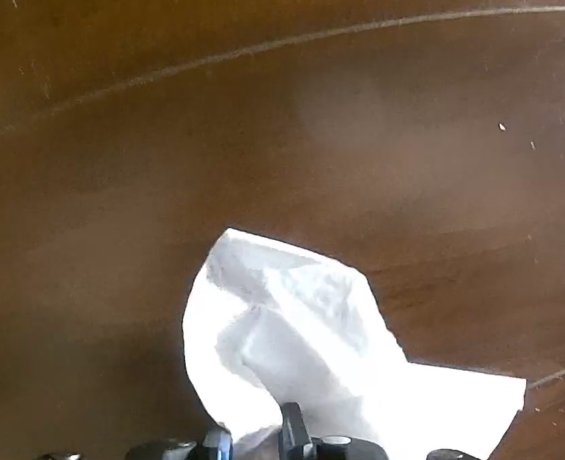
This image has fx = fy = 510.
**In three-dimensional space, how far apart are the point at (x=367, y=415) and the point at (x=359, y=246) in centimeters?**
5.5 centimeters

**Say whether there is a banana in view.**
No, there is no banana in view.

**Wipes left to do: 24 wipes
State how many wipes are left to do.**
There are 24 wipes left to do.

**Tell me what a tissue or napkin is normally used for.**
Wiping or cleaning things

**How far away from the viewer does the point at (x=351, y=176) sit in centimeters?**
16.7 centimeters

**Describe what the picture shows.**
A crumpled white tissue or cloth lies on a dark brown wooden surface, with parts of a dark gripper at the bottom edge.

